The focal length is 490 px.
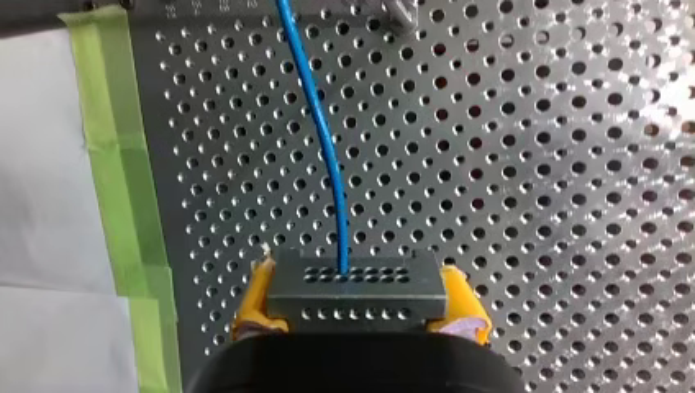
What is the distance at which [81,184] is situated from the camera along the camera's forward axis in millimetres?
386

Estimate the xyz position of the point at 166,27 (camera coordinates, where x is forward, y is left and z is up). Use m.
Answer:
(0.343, 0.127, 0.127)

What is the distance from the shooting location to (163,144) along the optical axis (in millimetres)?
363

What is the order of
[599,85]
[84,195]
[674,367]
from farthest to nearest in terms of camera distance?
[84,195] → [674,367] → [599,85]

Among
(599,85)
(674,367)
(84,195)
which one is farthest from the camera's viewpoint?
(84,195)

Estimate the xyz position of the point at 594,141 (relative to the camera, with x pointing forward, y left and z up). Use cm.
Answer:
(30.0, -14.8, 4.2)

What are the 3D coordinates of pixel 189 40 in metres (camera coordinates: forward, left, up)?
(0.342, 0.110, 0.117)

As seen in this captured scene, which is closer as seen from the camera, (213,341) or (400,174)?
(400,174)

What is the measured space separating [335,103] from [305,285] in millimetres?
233

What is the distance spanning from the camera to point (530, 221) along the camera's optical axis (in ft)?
1.045

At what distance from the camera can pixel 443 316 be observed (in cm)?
11.2

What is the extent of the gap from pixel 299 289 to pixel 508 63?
243mm

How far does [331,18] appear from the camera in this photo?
1.045 ft

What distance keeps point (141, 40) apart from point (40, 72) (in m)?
0.092

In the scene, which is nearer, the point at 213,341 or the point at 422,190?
the point at 422,190

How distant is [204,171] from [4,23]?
0.194 meters

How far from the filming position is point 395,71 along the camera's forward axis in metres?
0.320

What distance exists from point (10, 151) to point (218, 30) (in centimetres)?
20.5

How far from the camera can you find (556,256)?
32.0cm

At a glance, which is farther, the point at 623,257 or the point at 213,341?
the point at 213,341

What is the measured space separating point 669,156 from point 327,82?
0.702ft

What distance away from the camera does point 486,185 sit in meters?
0.320

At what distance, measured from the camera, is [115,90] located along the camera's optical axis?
1.188ft
